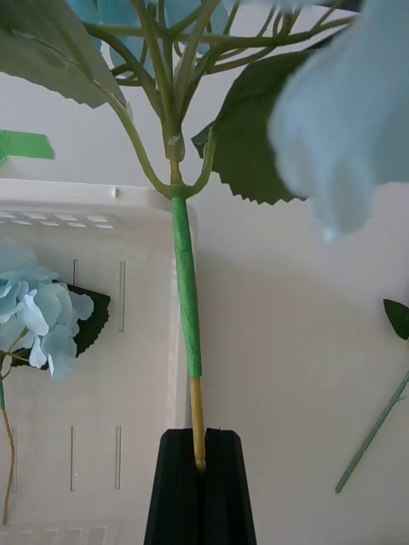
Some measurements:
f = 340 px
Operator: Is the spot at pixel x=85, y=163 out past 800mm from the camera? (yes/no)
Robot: No.
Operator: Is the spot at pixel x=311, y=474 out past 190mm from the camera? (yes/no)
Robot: Yes.
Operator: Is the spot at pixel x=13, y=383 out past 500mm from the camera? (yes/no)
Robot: No.
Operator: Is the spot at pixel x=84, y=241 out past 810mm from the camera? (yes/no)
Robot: No.
